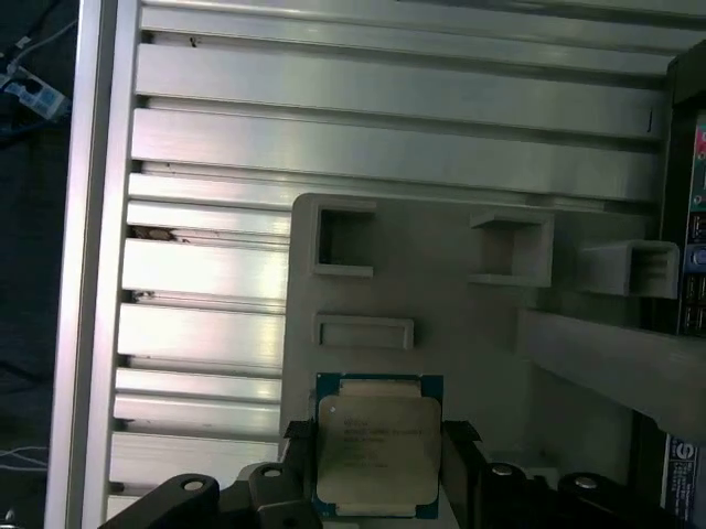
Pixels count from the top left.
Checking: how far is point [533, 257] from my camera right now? roughly 9.2 inches
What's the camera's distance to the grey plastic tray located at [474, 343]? roughly 10.4 inches
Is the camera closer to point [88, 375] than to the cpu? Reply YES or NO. NO
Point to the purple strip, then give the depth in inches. purple strip not visible
